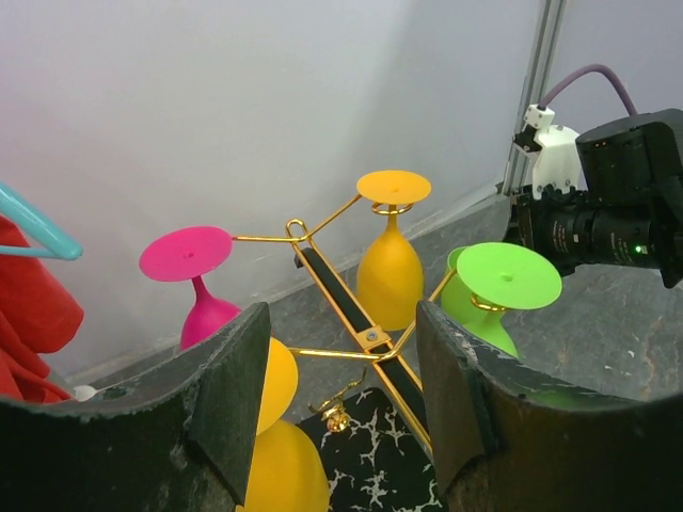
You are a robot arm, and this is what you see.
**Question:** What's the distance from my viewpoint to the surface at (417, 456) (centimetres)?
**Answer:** 46.7 cm

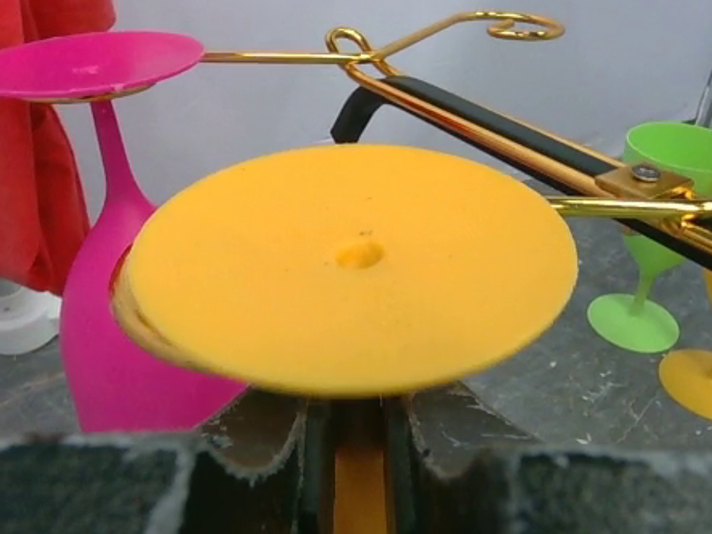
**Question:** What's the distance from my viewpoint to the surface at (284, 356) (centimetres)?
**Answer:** 8.6 cm

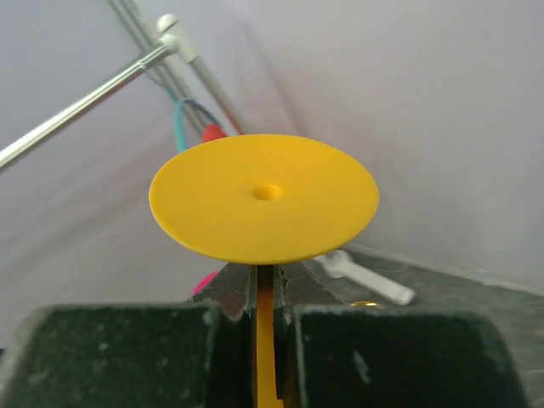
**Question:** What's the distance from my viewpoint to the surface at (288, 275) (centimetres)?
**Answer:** 9.4 cm

